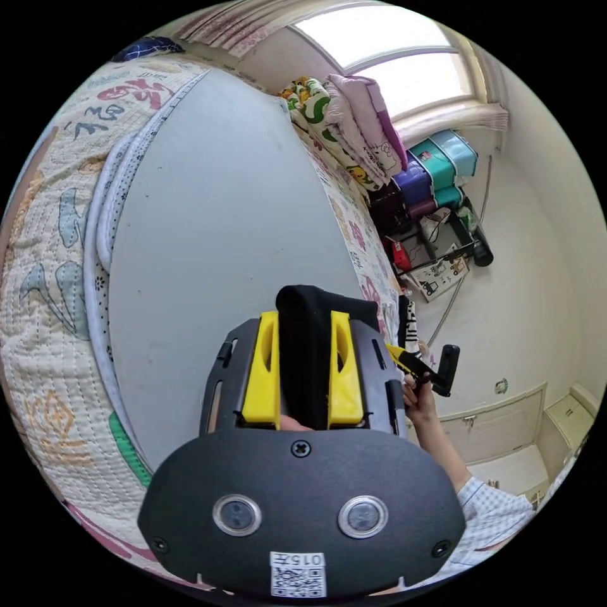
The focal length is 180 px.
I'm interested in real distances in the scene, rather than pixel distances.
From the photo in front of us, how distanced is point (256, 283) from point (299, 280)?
0.250ft

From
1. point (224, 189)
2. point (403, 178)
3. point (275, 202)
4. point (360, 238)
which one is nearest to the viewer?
point (224, 189)

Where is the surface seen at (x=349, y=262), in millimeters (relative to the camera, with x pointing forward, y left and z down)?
(439, -116, -121)

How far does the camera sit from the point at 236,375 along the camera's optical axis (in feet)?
0.244

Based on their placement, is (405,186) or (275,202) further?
(405,186)

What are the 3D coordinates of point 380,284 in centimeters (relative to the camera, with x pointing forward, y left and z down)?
(71.1, -32.1, -10.3)

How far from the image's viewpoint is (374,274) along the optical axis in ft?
2.221

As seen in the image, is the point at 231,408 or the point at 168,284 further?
the point at 168,284

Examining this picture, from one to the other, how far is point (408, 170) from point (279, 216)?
1876mm

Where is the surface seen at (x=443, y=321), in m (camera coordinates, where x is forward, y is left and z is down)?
(1.804, -1.723, 0.156)

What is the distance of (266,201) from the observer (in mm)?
237

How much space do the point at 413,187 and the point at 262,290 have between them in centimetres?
193.9

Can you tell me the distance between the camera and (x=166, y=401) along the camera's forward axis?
0.089 metres

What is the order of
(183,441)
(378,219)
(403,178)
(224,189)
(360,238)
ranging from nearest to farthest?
(183,441) < (224,189) < (360,238) < (403,178) < (378,219)

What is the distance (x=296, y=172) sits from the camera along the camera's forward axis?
0.362 m

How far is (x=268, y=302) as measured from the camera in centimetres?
18.9

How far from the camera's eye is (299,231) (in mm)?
284

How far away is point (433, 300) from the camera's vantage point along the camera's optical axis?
6.164ft

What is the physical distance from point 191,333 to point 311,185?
46.9cm

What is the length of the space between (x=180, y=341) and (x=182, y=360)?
14 millimetres

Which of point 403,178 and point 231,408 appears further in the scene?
point 403,178

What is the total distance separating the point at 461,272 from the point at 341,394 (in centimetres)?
246.3

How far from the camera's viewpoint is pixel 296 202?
0.312m
